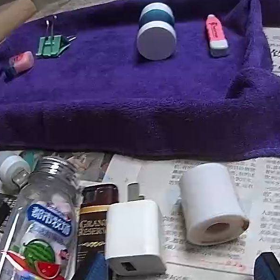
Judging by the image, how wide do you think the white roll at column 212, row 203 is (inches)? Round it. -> Approx. 1 in
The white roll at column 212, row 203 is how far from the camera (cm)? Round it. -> Approx. 13 cm
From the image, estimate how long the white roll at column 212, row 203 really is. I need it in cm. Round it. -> Approx. 4 cm
